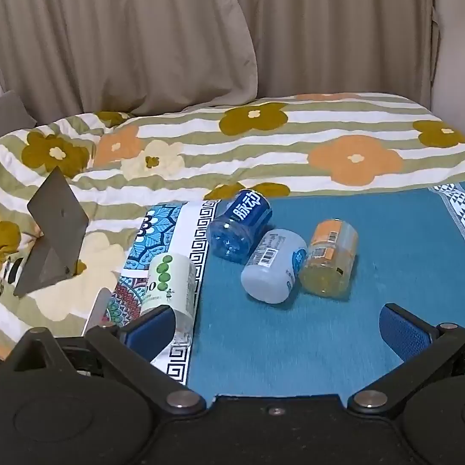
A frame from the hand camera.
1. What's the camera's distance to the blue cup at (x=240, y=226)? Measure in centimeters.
approx. 41.3cm
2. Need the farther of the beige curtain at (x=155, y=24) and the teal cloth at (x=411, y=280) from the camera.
the beige curtain
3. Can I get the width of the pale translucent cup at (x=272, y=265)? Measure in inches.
approx. 2.3in
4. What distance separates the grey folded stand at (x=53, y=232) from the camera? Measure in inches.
approx. 25.0in
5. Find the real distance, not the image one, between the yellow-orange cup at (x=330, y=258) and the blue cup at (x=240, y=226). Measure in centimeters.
approx. 12.8cm
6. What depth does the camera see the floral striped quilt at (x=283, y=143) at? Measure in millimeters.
approx. 1040mm
